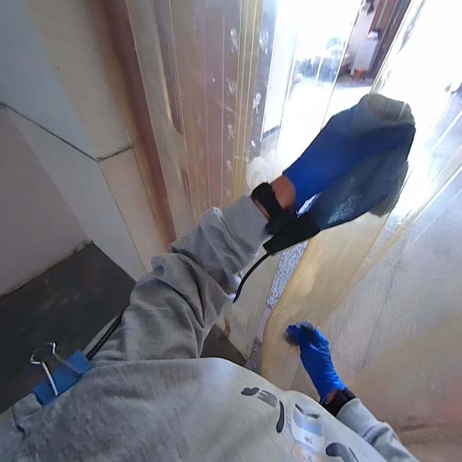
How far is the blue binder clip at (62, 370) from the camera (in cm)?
16.3
